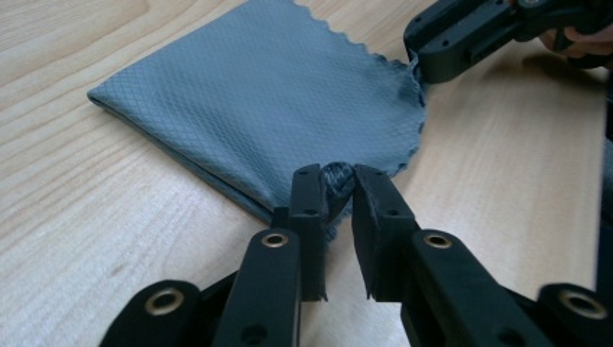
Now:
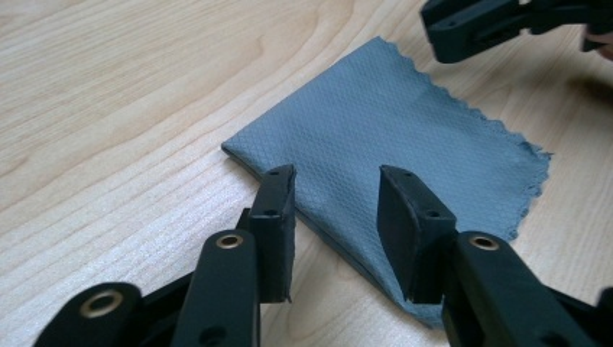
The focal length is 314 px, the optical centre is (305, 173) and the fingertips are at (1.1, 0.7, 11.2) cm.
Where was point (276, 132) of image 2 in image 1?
[149, 75]
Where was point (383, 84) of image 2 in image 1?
[277, 32]
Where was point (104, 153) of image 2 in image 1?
out of view
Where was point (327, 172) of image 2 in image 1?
[209, 115]
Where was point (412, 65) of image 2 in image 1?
[309, 13]
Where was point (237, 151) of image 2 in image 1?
[103, 96]
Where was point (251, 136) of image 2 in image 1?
[119, 80]
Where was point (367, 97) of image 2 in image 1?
[259, 44]
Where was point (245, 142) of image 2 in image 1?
[111, 86]
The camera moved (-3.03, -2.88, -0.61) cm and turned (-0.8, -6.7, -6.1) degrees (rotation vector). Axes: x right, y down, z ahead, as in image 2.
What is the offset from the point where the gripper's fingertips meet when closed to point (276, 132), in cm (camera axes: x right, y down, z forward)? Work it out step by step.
In image 1: (149, 75)
Lens distortion: small
Without the rotation = (149, 75) rotated by (0.8, 6.7, 6.1) degrees = (203, 61)
Shift in x = 203 − 276 = -73 px
Pixels from centre = 203 − 305 = -102 px
Depth = (focal length × move right − pixels from centre × move ahead) ÷ shift = (314 × (-3.03) − (-102) × (-0.61)) ÷ (-73) = (-951.42 − 62.22) ÷ (-73) = -1013.64 ÷ (-73) = 13.9 cm
Right of the camera = (x − centre x) × depth ÷ focal length = (276 − 305) × 13.9 ÷ 314 = -1.3 cm
Down from the camera = (y − centre y) × depth ÷ focal length = (132 − 173) × 13.9 ÷ 314 = -1.8 cm
Offset = (right, down, depth) − fingertips = (-1.3, -1.8, 13.9) − (1.1, 0.7, 11.2) = (-2.4, -2.5, 2.7) cm
If I closed now, would that point be between the fingertips? no
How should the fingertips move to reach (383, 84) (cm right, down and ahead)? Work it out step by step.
In image 1: (277, 32)
Lens distortion: small
Without the rotation = (277, 32) rotated by (0.8, 6.7, 6.1) degrees = (329, 27)
Shift in y = 27 − 84 = -57 px
Pixels from centre = 27 − 173 = -146 px
Depth = (focal length × move down − pixels from centre × move ahead) ÷ shift = (314 × (-2.88) − (-146) × (-0.61)) ÷ (-57) = (-904.32 − 89.06) ÷ (-57) = -993.38 ÷ (-57) = 17.4 cm
Right of the camera = (x − centre x) × depth ÷ focal length = (383 − 305) × 17.4 ÷ 314 = 4.3 cm
Down from the camera = (y − centre y) × depth ÷ focal length = (84 − 173) × 17.4 ÷ 314 = -4.9 cm
Offset = (right, down, depth) − fingertips = (4.3, -4.9, 17.4) − (1.1, 0.7, 11.2) = (3.2, -5.6, 6.2) cm
If I closed now, would that point be between the fingertips? no
